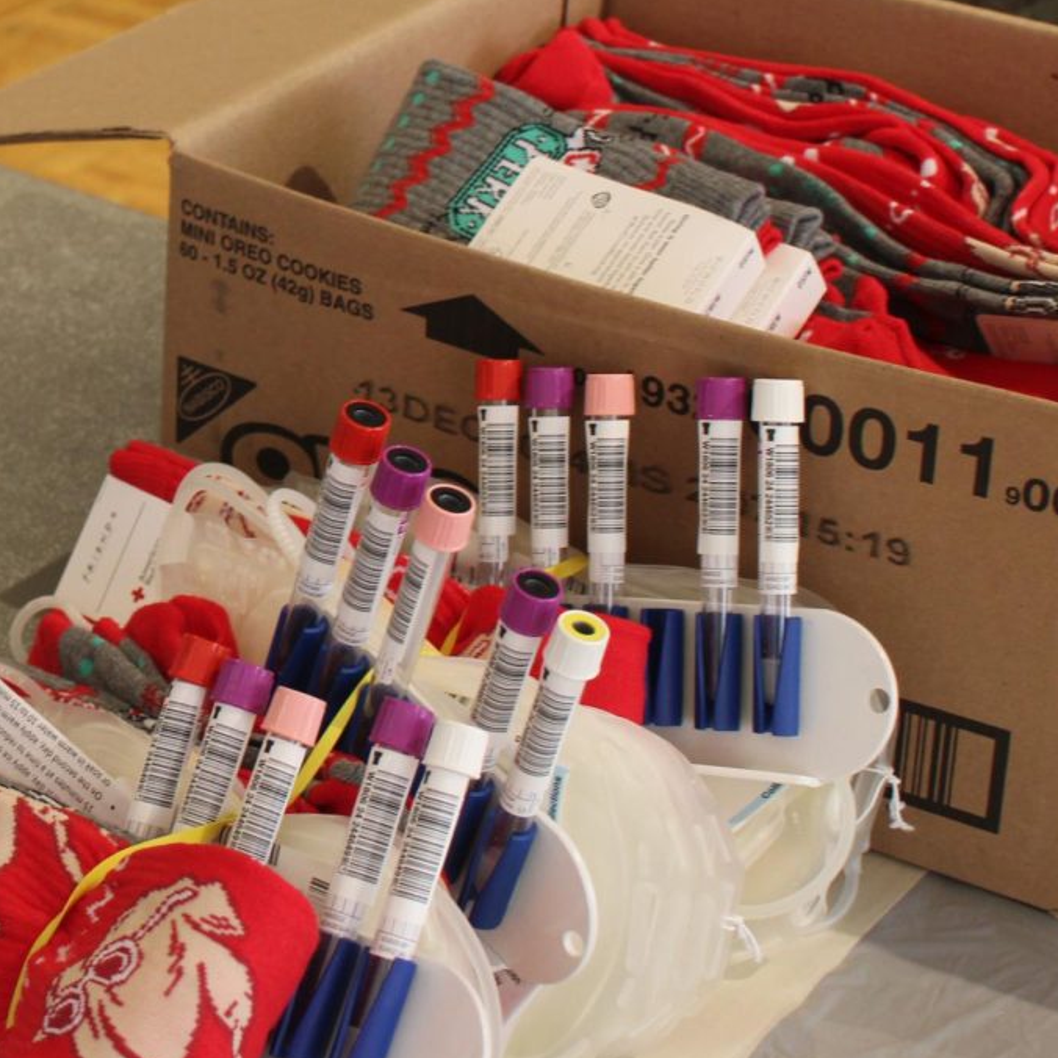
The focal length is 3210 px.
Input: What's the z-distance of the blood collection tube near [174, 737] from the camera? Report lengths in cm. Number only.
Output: 94.6
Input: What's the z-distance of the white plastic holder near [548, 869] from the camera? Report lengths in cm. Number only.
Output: 91.6
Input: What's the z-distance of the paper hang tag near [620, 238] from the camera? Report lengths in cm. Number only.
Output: 112.1
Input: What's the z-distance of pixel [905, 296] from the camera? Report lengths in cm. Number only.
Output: 116.6
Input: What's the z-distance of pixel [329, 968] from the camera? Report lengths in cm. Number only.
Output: 88.7
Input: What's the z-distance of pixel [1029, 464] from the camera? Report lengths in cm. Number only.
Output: 98.7
